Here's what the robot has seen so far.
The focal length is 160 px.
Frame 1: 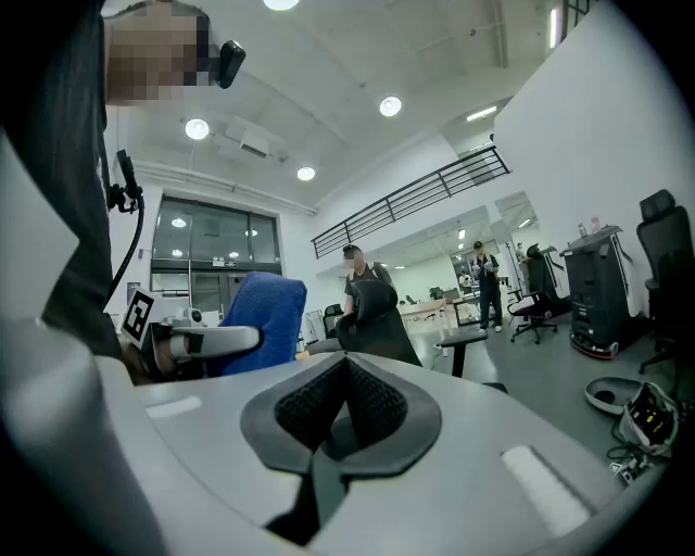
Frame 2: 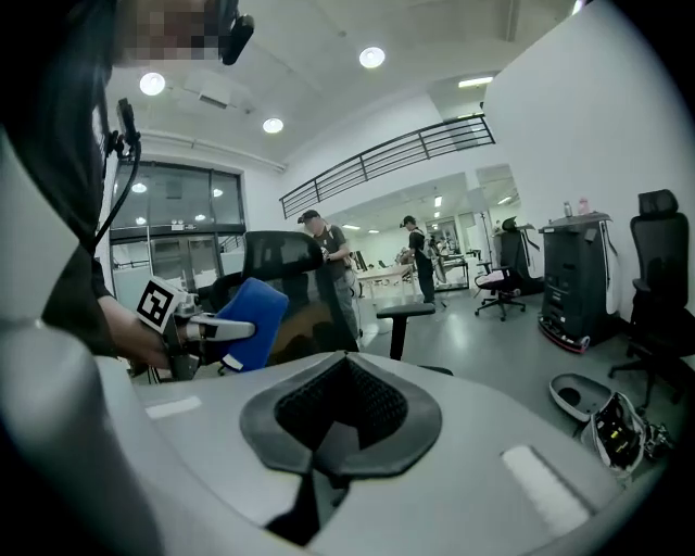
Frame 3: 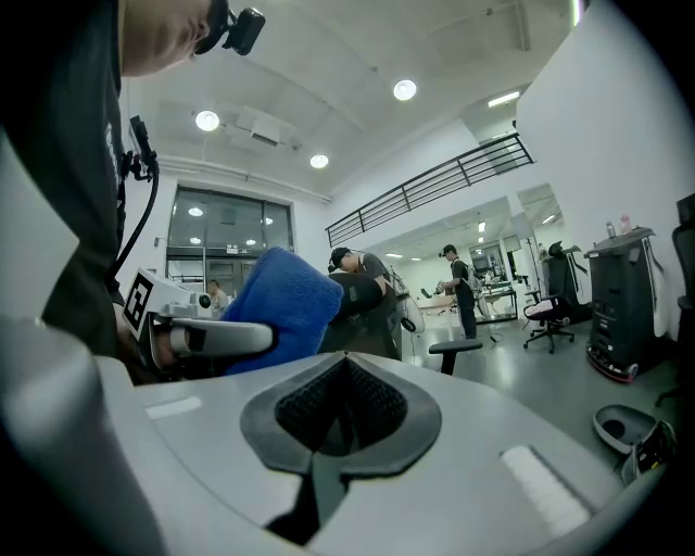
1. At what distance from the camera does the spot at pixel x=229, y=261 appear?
About 3.80 m.
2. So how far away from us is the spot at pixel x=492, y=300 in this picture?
About 2.64 m.
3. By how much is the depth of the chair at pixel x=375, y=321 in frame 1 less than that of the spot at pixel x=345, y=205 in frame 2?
3.36 m.
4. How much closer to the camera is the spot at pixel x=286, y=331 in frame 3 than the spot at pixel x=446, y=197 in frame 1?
3.20 m.
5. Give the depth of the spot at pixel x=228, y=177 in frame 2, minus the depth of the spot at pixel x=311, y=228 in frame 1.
-2.25 m.
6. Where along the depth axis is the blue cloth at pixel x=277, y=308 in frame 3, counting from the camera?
About 0.14 m.
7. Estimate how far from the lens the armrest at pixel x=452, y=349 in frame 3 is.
About 0.62 m.
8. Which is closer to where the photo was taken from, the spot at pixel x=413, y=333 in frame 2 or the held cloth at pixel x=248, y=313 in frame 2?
The held cloth at pixel x=248, y=313 in frame 2.
